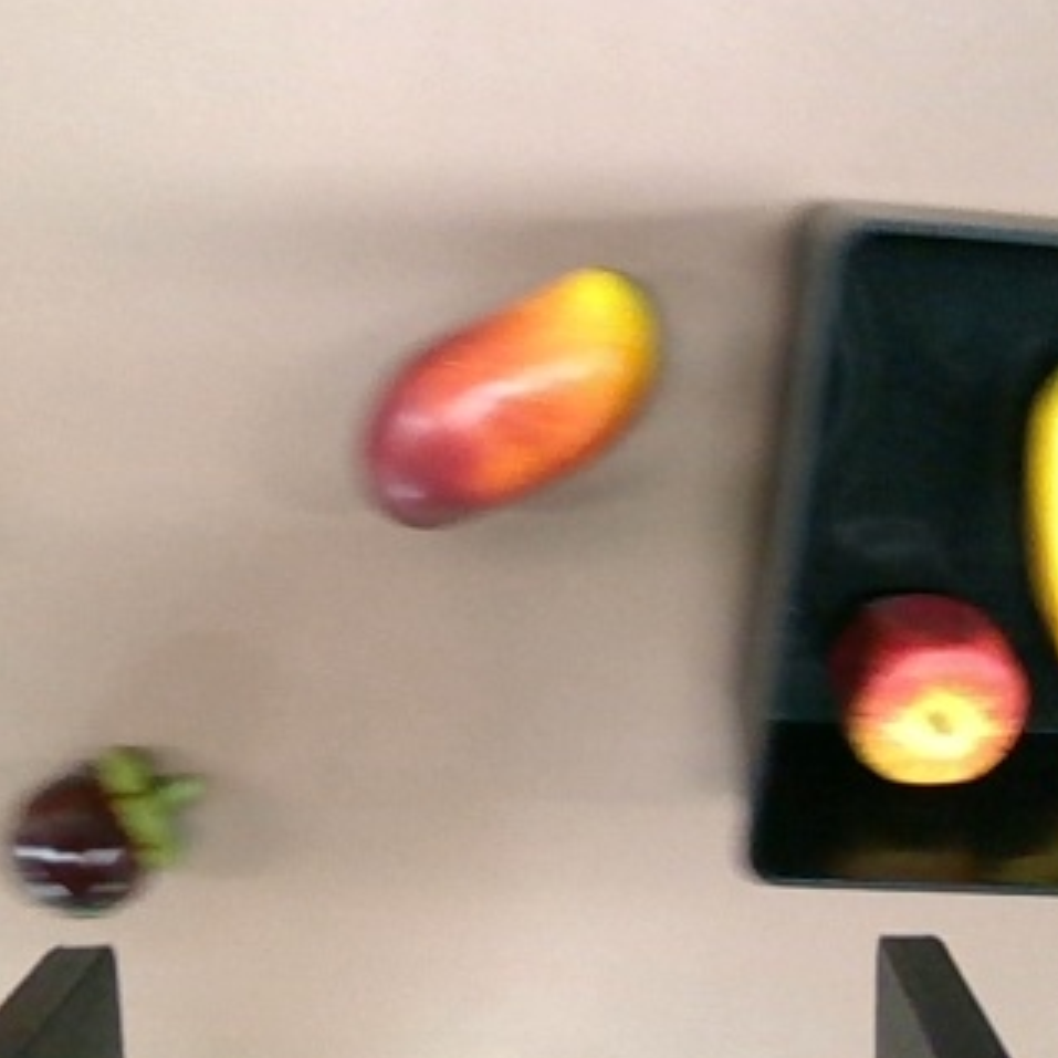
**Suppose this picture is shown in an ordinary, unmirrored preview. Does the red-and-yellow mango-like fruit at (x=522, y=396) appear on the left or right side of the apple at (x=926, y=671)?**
left

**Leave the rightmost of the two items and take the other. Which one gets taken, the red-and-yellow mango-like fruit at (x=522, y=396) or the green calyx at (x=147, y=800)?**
the green calyx

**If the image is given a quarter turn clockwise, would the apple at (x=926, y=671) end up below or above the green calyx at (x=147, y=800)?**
below

